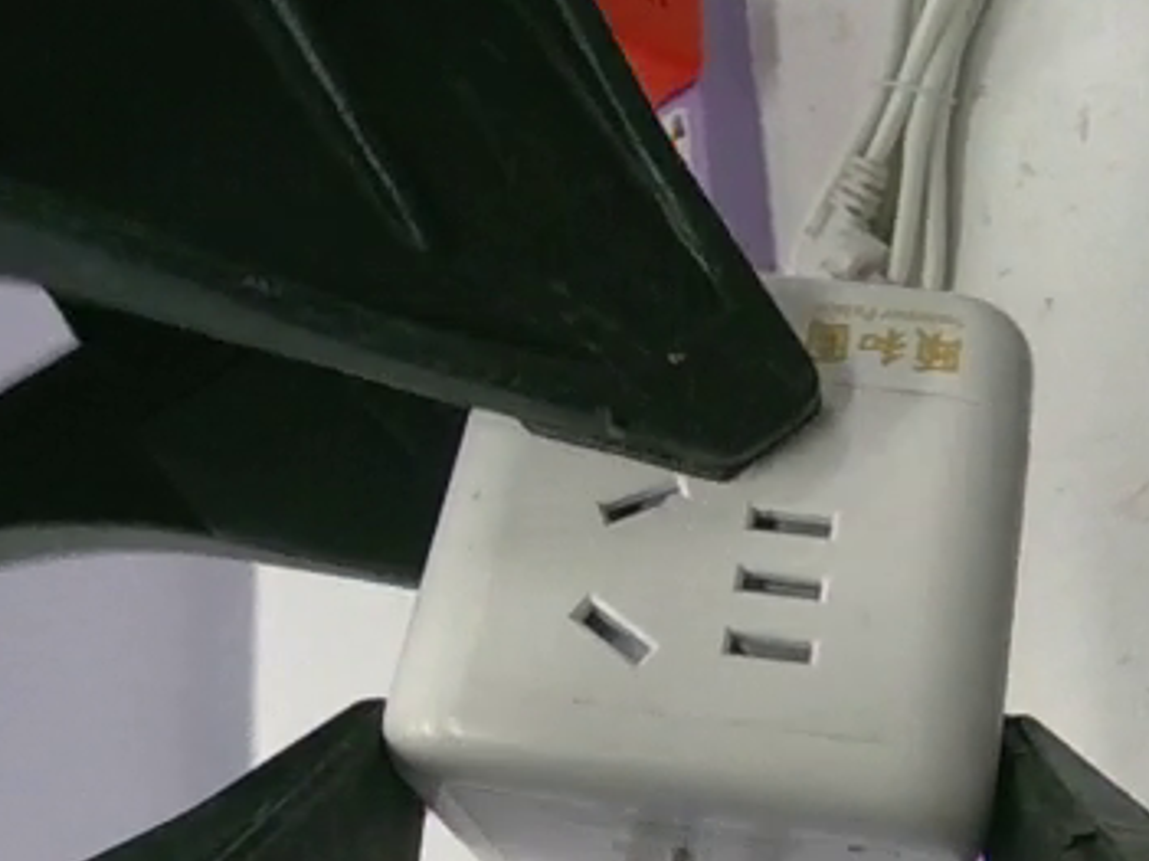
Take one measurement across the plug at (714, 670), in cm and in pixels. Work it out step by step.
Real size ≈ 5.4 cm
Edges: (406, 643), (1003, 697)
Size in the image = sqrt((1003 - 406)^2 + (697 - 643)^2) = 599 px
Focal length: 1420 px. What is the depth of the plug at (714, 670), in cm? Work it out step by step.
Depth = focal length * real size / size in the image = 1420 * 5.4 / 599 = 12.8 cm
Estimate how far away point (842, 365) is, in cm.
13.8
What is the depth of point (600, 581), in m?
0.128
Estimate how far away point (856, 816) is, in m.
0.120
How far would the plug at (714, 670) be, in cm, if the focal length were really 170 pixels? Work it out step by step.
Depth = focal length * real size / size in the image = 170 * 5.4 / 599 = 1.5 cm
